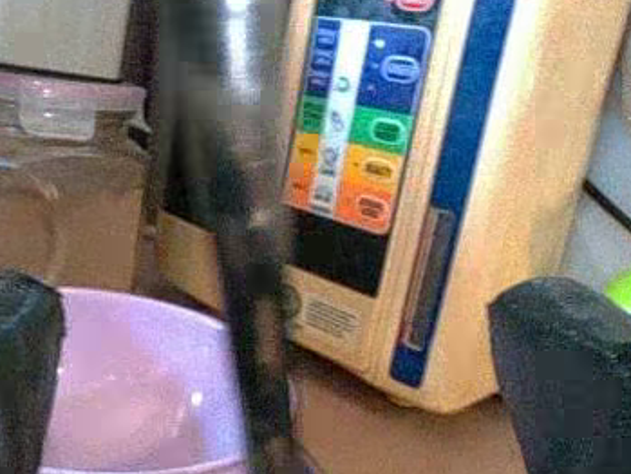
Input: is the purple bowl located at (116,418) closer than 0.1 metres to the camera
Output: no
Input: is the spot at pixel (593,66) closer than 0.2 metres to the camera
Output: no
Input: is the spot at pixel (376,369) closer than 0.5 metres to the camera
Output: yes
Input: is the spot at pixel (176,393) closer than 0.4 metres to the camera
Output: yes
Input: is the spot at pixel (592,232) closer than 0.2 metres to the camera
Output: no
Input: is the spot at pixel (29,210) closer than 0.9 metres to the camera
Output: yes
